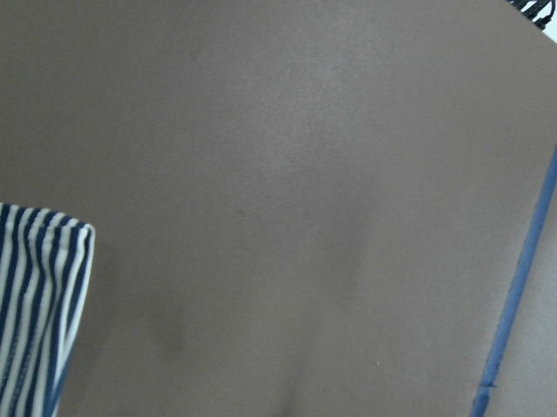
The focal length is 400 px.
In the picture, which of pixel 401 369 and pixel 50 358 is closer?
pixel 50 358

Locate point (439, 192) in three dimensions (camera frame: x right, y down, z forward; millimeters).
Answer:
(97, -9, 243)

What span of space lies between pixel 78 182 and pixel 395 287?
17.2cm

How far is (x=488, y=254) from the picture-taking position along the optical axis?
0.255m

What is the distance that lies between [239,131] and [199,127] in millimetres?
20

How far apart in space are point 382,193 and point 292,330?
9.1 centimetres

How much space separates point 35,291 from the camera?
0.535 ft

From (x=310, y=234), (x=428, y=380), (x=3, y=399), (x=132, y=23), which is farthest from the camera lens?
(x=428, y=380)

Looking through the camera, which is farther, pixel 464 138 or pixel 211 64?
pixel 464 138

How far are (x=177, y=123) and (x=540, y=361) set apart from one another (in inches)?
10.80

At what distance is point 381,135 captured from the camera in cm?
23.1

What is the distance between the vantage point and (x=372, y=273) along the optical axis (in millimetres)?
225

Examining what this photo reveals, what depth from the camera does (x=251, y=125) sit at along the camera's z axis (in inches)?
8.05

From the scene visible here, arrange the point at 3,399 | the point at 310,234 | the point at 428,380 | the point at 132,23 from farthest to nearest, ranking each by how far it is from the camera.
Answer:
the point at 428,380 → the point at 310,234 → the point at 132,23 → the point at 3,399

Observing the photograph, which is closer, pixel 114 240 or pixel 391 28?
pixel 114 240

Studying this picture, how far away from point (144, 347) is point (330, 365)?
9.5 cm

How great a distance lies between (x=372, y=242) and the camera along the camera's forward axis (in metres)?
0.226

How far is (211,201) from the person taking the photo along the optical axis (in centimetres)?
19.5

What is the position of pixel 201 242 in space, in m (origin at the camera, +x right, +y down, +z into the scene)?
(-0.037, 0.017, 0.192)

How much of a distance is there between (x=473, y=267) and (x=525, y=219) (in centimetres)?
5.5

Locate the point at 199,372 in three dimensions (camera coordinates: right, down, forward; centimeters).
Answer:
(-3.7, 7.7, 18.8)

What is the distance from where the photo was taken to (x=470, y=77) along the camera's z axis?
0.252 m

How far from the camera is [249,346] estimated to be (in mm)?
198
